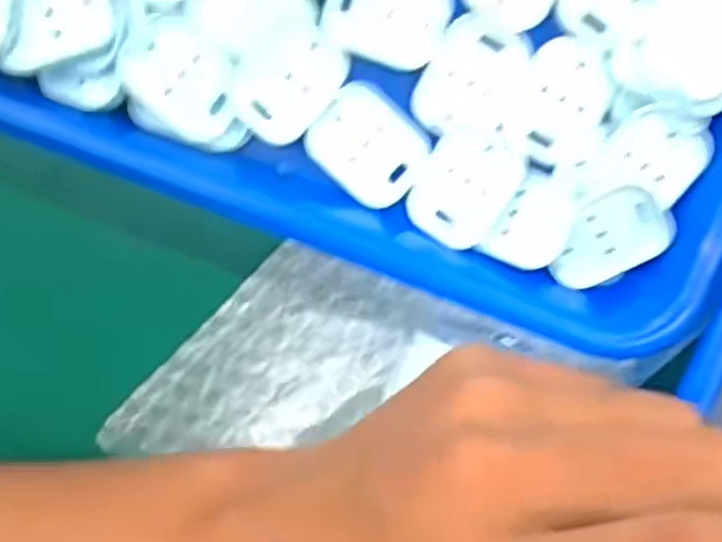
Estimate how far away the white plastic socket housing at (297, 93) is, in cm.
24.8
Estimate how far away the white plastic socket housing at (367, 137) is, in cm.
25.2
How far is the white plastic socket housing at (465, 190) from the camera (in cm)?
25.0
